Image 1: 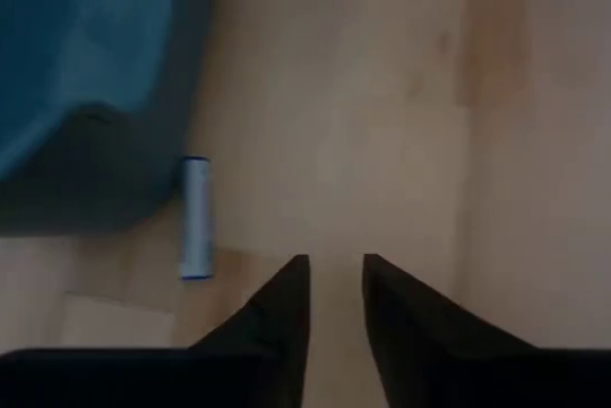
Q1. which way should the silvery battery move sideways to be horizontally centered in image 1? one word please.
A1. right

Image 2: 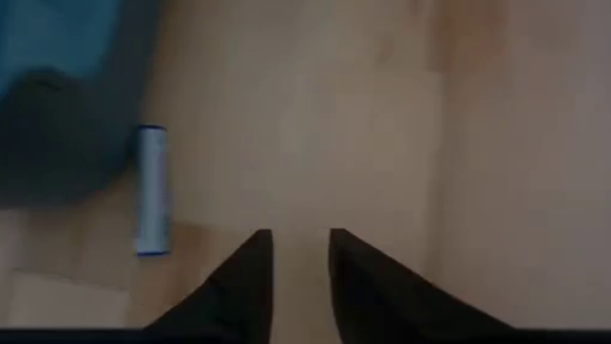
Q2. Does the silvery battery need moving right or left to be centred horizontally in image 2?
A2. right

